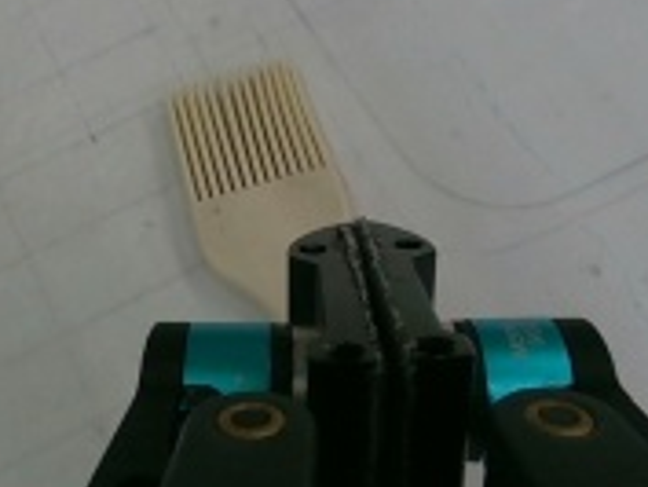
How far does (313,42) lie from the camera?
184 millimetres

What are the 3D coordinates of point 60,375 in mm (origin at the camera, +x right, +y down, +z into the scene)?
(-54, 27, 158)

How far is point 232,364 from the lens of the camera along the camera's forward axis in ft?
0.245

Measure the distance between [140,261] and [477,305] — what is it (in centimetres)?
7.0

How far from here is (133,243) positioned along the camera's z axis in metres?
0.168

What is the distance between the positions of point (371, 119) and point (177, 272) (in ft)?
0.179

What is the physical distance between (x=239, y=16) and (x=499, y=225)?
77 millimetres

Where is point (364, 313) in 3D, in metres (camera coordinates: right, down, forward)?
(0.004, 0.007, 0.079)

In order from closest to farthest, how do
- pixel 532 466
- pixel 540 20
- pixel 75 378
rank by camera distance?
1. pixel 532 466
2. pixel 75 378
3. pixel 540 20

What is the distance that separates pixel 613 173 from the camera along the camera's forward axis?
0.570ft

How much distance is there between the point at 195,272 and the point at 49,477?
50 mm

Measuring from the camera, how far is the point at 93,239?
0.168m

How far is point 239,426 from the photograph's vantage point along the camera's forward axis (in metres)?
0.064

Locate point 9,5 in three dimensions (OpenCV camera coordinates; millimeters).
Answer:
(-76, -57, 188)

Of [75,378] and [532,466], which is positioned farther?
[75,378]

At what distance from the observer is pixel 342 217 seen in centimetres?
16.4

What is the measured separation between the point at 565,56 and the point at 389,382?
131mm

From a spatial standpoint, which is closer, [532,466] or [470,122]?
[532,466]

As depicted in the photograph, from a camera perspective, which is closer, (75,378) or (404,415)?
(404,415)

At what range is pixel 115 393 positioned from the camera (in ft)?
0.515

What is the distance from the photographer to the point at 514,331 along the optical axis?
7.7 cm

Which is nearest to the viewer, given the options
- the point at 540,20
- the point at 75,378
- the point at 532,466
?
the point at 532,466

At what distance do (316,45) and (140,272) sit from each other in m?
0.066
